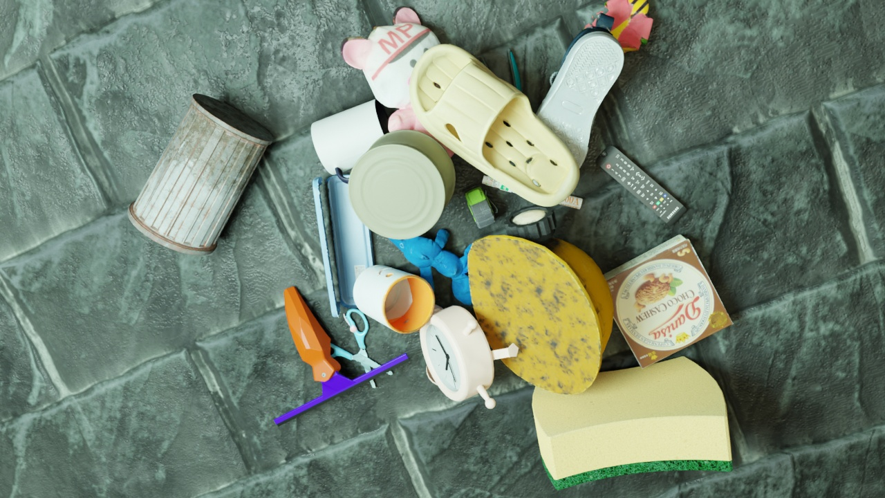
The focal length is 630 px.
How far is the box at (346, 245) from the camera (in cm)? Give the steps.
Edge pixels: (334, 175), (355, 307)
Physical span across the view ~ 19.7 cm
Apparent span = sqrt((355 - 334)**2 + (307 - 175)**2) = 134 px
Distance = focal length * physical span / apparent span = 630 * 19.7 / 134 = 92.6 cm
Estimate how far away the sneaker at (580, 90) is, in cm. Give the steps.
Edge pixels: (610, 17), (559, 138)
Physical span across the view ~ 17.8 cm
Apparent span = sqrt((610 - 559)**2 + (138 - 17)**2) = 131 px
Distance = focal length * physical span / apparent span = 630 * 17.8 / 131 = 85.6 cm
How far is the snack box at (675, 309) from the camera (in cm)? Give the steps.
Edge pixels: (639, 255), (686, 347)
Physical span across the view ~ 15.0 cm
Apparent span = sqrt((686 - 639)**2 + (347 - 255)**2) = 103 px
Distance = focal length * physical span / apparent span = 630 * 15.0 / 103 = 91.7 cm
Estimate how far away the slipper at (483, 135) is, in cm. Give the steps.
Edge pixels: (413, 68), (574, 189)
Physical span across the view ~ 25.3 cm
Apparent span = sqrt((574 - 413)**2 + (189 - 68)**2) = 201 px
Distance = focal length * physical span / apparent span = 630 * 25.3 / 201 = 79.3 cm
